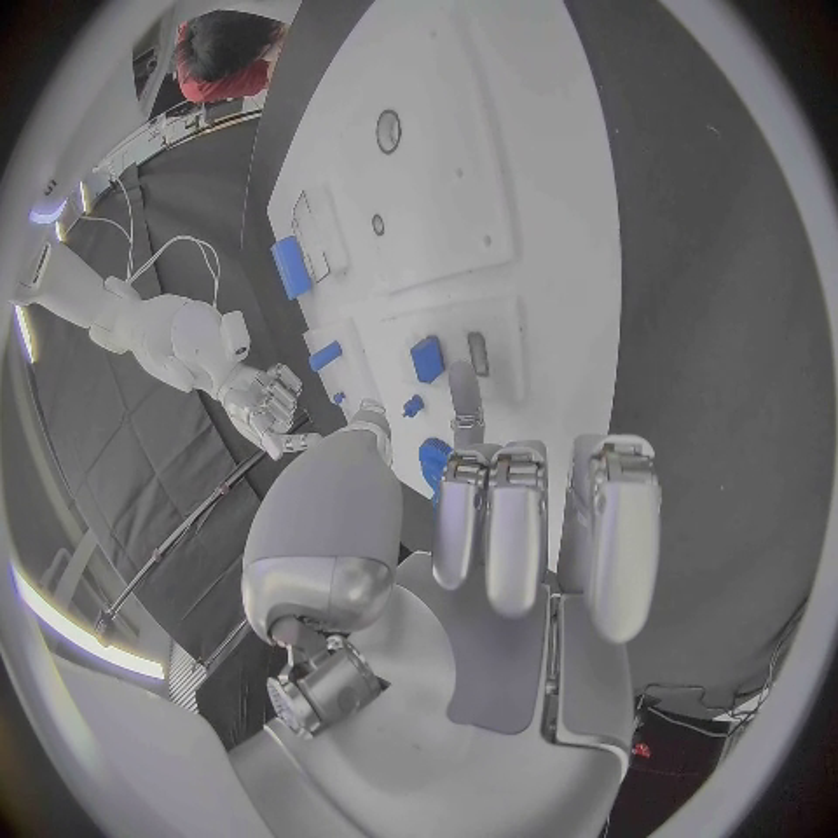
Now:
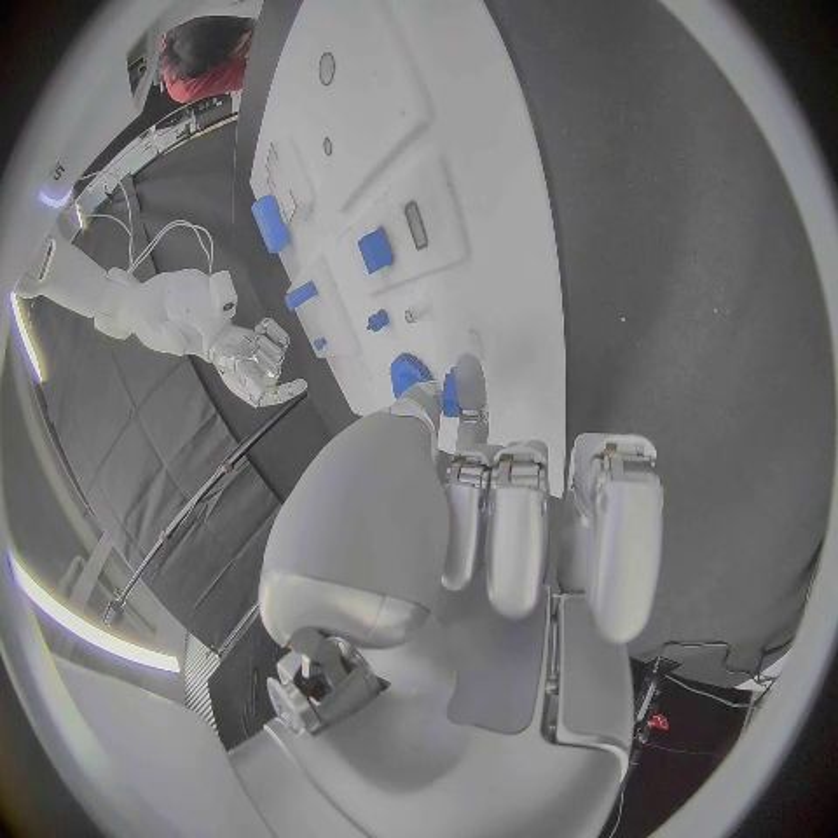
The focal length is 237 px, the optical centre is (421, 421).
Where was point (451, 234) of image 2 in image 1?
[514, 378]
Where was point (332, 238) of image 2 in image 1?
[367, 310]
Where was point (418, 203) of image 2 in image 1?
[485, 337]
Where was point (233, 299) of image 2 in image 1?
[246, 343]
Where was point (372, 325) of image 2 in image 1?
[408, 412]
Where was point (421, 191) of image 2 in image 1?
[491, 328]
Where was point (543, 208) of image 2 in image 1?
[607, 389]
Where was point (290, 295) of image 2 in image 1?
[314, 356]
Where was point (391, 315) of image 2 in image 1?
[427, 401]
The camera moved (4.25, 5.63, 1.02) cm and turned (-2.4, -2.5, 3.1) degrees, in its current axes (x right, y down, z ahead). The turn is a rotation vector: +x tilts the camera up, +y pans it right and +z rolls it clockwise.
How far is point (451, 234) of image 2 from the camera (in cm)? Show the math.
In image 1: (514, 378)
Lens distortion: too large to triangulate
Depth by eye: about 11.9 cm
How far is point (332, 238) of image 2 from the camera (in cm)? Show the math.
In image 1: (367, 310)
Lens distortion: too large to triangulate
Depth by eye: about 20.5 cm
